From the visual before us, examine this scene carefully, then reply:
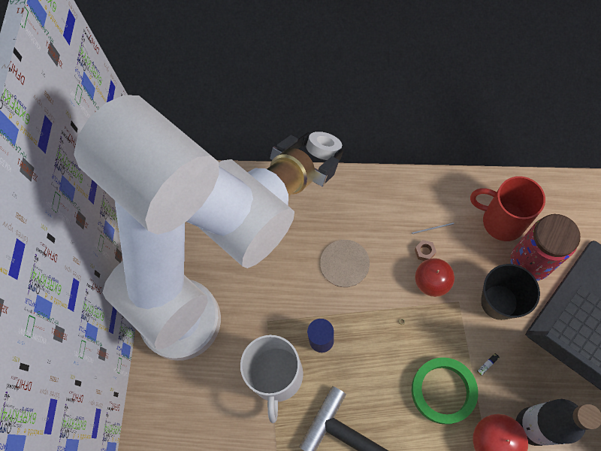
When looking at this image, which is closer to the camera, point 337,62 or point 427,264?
point 427,264

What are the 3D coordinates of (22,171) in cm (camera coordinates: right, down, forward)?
(-31.0, -6.1, 68.4)

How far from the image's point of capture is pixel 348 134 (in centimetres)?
216.3

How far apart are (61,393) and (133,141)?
37.7cm

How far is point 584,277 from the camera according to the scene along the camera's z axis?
3.464 ft

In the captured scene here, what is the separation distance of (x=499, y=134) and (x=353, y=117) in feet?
1.675

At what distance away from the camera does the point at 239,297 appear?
1.089 m

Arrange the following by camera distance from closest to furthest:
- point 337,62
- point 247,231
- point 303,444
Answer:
point 247,231
point 303,444
point 337,62

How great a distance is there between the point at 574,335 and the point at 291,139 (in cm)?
57.4

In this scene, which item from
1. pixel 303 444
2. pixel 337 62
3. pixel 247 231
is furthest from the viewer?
pixel 337 62

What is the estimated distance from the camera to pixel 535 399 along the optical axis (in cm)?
100.0

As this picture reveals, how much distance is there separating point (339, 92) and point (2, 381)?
5.787 feet

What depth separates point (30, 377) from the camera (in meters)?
0.714

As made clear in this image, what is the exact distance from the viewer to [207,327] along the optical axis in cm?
103.7

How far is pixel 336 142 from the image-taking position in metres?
1.065

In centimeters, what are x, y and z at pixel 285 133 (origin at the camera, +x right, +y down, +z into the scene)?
(-5.2, -32.8, 217.8)

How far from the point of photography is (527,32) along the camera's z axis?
7.467 ft

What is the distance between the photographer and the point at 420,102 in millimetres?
2194

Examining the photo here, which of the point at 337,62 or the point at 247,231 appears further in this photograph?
the point at 337,62

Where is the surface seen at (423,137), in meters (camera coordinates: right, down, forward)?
(0.430, -0.309, 2.144)

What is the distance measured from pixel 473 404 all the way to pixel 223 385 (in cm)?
41.1

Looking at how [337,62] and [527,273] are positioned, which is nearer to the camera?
[527,273]

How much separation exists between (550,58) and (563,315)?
1493 mm
